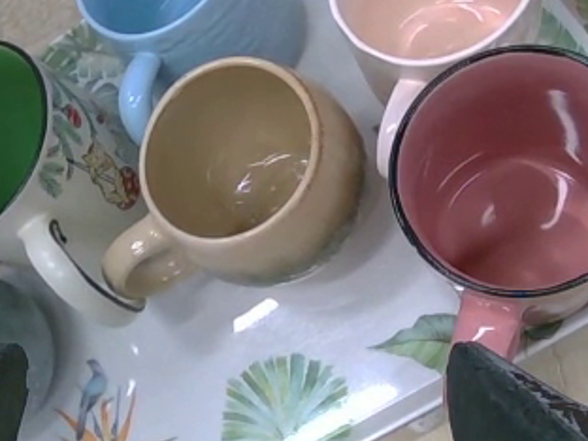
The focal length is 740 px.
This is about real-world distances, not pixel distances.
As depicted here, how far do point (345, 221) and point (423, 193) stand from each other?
0.04 meters

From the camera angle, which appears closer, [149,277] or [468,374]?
[468,374]

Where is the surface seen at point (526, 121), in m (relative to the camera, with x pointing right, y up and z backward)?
(0.095, 0.040, -0.301)

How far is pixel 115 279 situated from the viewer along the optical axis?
33.6 centimetres

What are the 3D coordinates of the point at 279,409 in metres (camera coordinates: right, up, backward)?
(-0.007, -0.096, -0.371)

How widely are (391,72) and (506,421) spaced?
21.9 cm

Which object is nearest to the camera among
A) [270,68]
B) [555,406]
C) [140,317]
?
[555,406]

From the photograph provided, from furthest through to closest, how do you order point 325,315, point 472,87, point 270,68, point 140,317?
point 140,317, point 325,315, point 270,68, point 472,87

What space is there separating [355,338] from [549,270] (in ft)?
0.32

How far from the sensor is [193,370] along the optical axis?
392 mm

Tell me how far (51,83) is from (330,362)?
0.19 meters

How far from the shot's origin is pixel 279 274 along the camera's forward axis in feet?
1.07

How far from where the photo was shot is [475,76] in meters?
0.26

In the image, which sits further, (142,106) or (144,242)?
(142,106)

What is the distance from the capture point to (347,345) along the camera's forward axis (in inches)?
14.50

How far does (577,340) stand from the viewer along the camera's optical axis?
0.34 metres

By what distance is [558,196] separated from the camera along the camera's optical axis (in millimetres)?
341

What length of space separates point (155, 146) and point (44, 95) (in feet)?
0.18

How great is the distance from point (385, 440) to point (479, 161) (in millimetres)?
141

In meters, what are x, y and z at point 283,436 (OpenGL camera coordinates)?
(-0.005, -0.109, -0.367)

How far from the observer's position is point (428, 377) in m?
0.35

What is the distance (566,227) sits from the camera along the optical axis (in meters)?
0.34

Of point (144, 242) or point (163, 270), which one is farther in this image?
point (163, 270)
